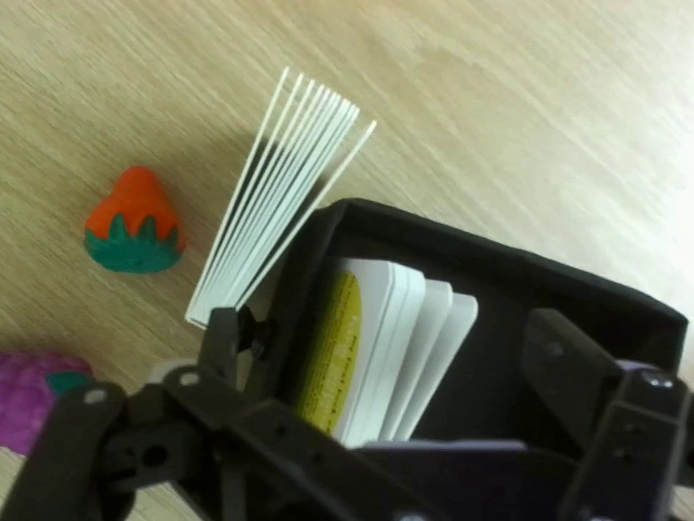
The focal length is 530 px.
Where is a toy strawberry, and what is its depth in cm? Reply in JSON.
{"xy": [135, 224], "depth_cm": 22.0}
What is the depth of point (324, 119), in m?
0.17
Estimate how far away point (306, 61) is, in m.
0.27
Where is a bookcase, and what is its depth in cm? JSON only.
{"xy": [510, 265], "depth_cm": 24.0}
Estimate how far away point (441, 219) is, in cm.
28.5
